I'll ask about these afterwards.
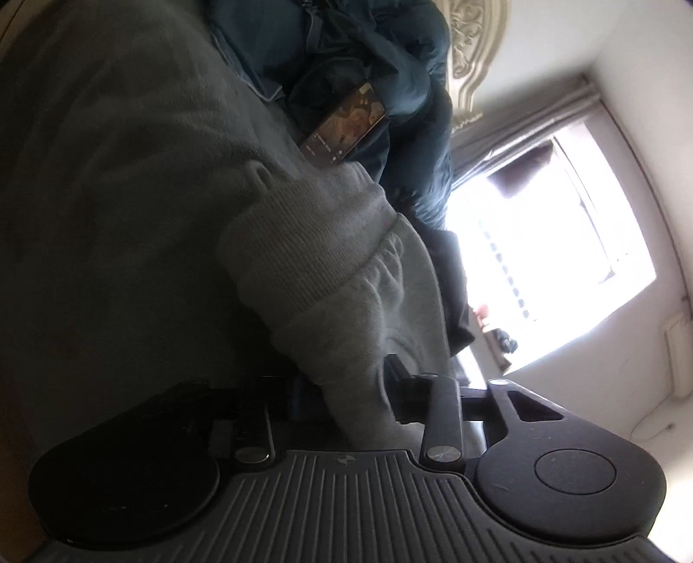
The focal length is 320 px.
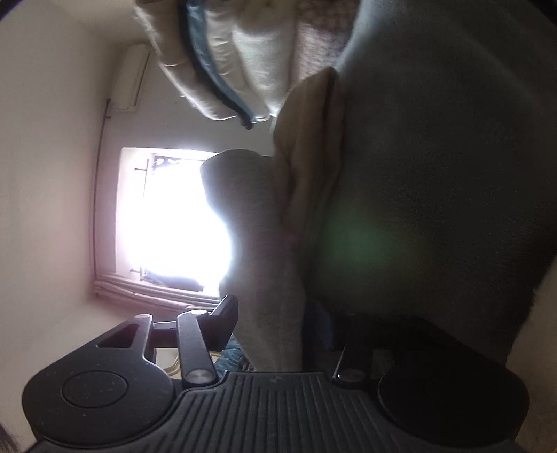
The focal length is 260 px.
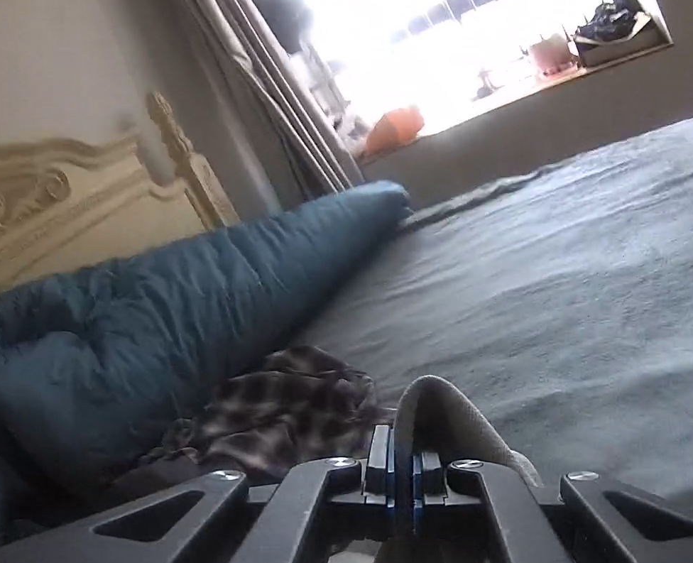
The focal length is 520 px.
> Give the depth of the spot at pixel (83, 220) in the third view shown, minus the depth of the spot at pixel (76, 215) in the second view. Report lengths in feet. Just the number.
-2.3
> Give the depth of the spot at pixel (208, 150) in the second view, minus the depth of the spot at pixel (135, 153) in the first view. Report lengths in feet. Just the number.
7.1
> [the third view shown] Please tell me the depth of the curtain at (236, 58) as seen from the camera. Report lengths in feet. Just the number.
6.5
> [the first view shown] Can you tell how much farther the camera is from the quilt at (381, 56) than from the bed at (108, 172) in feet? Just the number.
0.9
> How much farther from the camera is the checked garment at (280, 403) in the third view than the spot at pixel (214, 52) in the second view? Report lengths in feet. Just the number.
1.8
